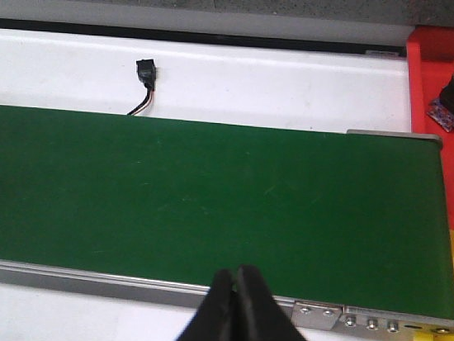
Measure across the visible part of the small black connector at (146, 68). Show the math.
True size ≈ 3.5 cm
Edge pixels: (146, 59), (146, 87)
Apparent size = 87 - 59 = 28 px
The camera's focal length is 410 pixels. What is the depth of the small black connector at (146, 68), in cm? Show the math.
Distance from the camera = focal length * true size / apparent size = 410 * 3.5 / 28 = 51.2 cm
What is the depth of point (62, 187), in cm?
34.1
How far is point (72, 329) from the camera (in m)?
0.351
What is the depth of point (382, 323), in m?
0.282
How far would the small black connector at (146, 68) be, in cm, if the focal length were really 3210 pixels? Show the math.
Distance from the camera = focal length * true size / apparent size = 3210 * 3.5 / 28 = 401.2 cm
